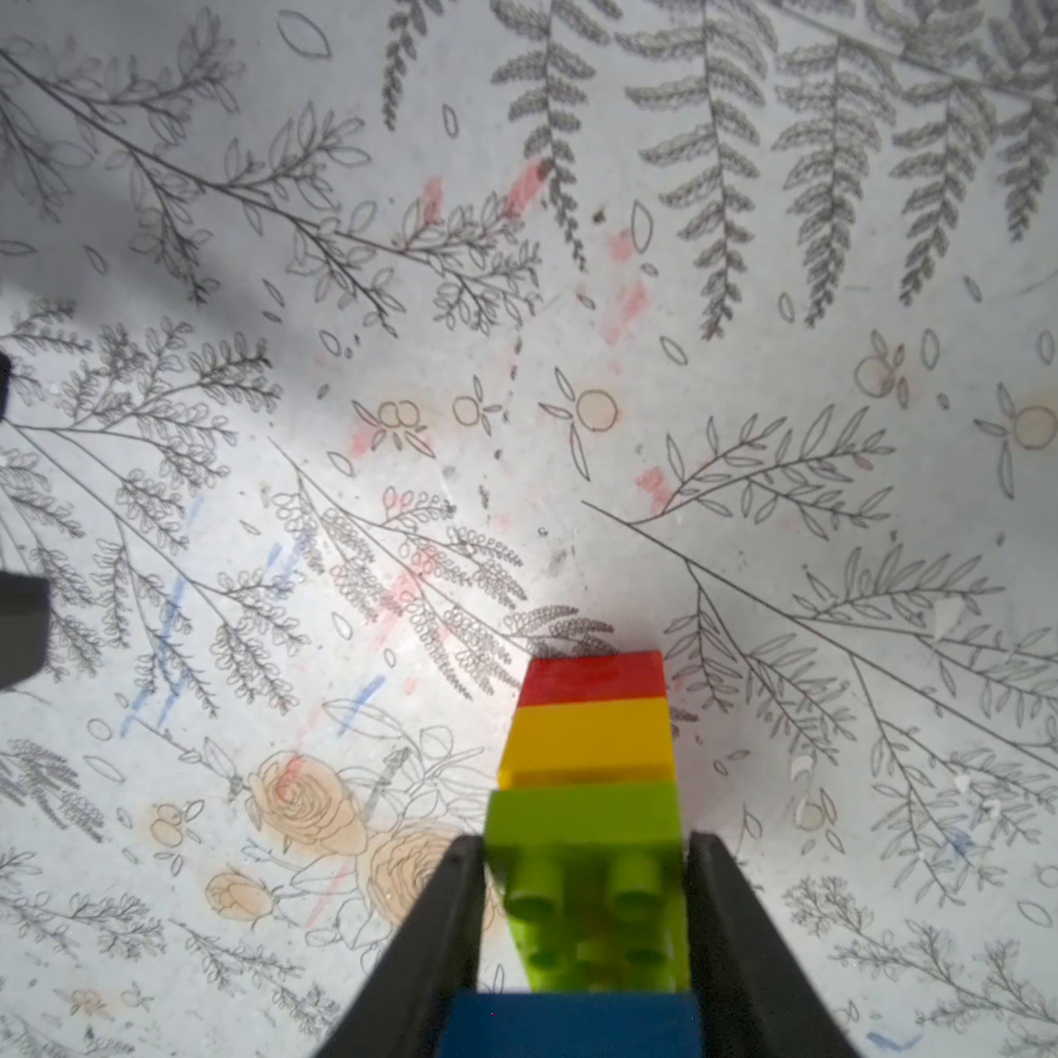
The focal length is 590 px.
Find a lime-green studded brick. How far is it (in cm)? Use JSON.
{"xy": [584, 846], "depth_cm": 9.2}
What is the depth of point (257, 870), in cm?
16.4
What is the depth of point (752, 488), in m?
0.126
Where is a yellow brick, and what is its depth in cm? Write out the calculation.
Location: (590, 740)
Edges: (506, 746), (671, 738)
Size in the image = √((671 - 506)² + (746 - 738)²) = 165 px
Actual size ≈ 3.1 cm
Depth = focal length · actual size / size in the image = 590 · 3.1 / 165 = 11.1 cm
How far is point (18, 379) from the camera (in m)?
0.130
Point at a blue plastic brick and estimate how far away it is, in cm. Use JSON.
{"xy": [502, 1023], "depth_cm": 7.3}
